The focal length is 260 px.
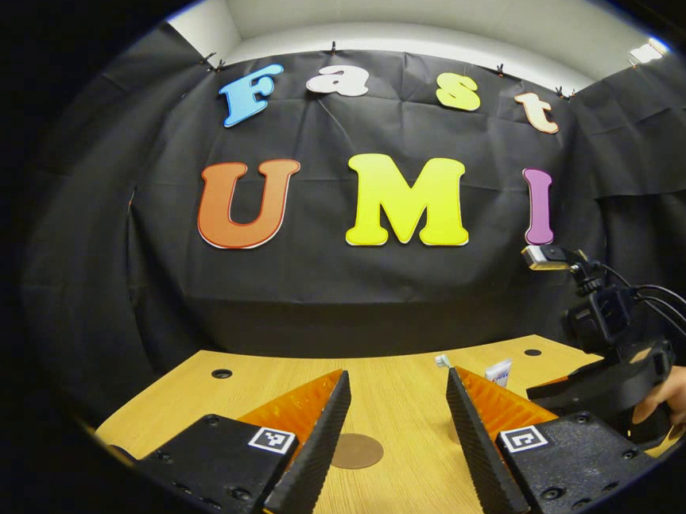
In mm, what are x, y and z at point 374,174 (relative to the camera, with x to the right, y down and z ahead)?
(74, -252, 648)

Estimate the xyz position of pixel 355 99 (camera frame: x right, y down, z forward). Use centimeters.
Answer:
(0.5, -57.7, 68.2)

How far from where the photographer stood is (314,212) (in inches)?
25.10

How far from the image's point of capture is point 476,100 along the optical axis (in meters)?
0.705

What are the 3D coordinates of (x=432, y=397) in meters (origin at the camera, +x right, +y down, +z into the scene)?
(0.153, 0.299, 0.385)

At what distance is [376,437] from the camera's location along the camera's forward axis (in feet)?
0.929

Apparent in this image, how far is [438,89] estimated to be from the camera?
27.40 inches

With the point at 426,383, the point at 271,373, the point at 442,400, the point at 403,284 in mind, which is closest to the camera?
the point at 442,400

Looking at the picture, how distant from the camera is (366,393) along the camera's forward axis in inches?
16.80

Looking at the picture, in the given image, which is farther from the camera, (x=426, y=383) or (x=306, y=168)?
(x=306, y=168)

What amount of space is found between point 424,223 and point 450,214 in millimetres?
84

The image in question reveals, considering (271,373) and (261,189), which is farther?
(261,189)

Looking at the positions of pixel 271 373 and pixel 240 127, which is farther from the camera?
pixel 240 127

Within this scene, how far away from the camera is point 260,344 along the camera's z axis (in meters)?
0.603

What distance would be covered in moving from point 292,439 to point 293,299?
1.805ft

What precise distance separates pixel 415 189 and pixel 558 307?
686 mm

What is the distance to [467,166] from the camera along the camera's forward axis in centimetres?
66.5

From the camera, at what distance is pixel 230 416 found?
31.9 cm

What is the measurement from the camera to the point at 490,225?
0.650 metres

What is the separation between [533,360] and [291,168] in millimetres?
853

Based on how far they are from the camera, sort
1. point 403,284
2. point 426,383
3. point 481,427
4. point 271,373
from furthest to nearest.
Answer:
point 403,284 > point 271,373 > point 426,383 > point 481,427

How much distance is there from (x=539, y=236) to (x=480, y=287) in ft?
0.953

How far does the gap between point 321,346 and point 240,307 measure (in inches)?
9.16
